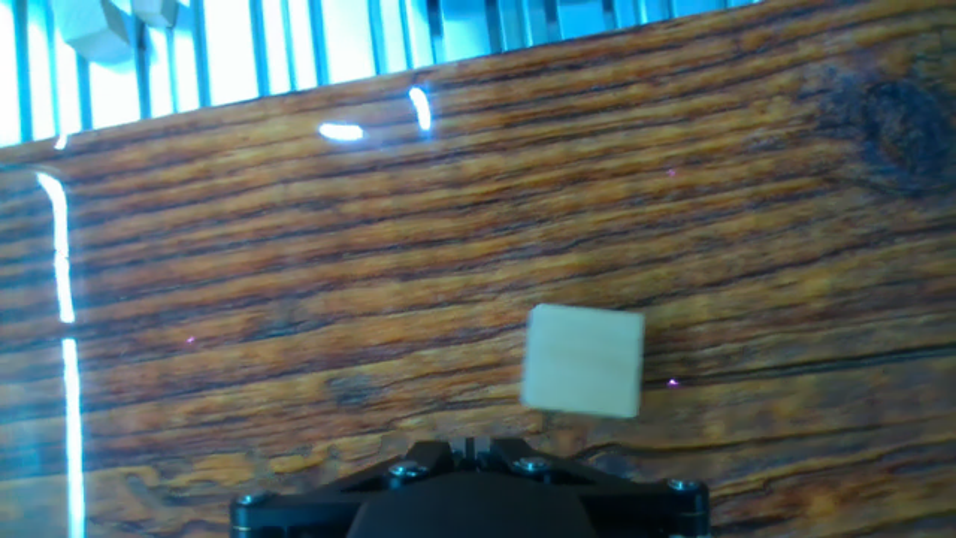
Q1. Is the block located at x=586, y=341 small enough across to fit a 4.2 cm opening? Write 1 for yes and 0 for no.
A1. 0

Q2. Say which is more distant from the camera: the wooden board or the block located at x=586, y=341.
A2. the wooden board

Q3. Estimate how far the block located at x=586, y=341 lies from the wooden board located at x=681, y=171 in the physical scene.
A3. 14.7 cm

